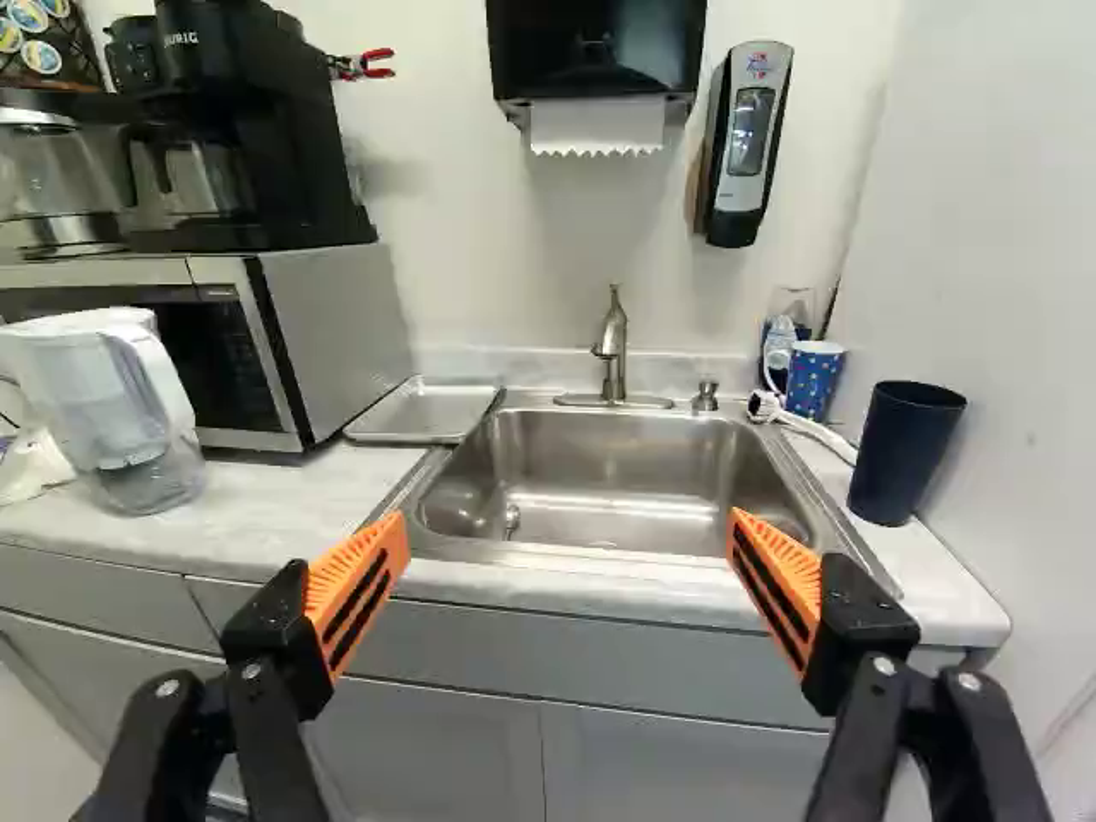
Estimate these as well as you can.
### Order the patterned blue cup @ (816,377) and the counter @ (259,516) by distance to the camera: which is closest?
the counter

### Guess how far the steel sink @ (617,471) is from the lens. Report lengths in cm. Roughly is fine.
around 88 cm

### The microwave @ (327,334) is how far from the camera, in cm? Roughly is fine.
around 68 cm

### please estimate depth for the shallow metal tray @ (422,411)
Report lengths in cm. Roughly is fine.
around 84 cm

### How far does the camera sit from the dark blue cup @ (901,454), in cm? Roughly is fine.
around 47 cm

